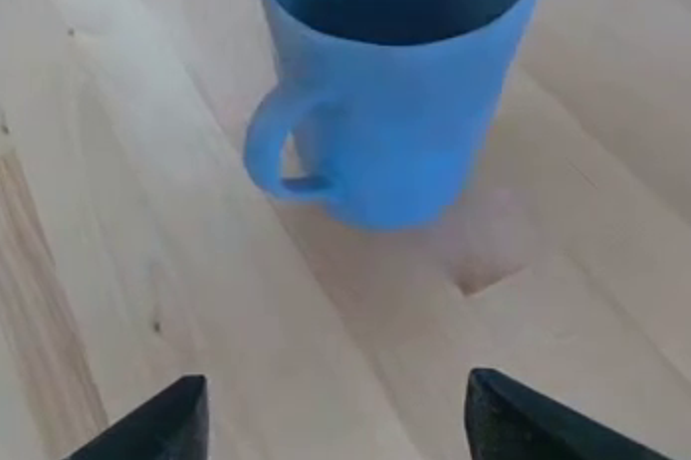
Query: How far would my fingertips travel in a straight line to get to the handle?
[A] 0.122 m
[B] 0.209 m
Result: A
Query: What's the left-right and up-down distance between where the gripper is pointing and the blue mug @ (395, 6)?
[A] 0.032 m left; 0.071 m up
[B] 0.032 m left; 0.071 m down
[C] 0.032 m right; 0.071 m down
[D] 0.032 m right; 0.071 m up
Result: D
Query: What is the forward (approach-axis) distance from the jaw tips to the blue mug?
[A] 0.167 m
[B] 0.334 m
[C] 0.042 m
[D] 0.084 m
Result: A
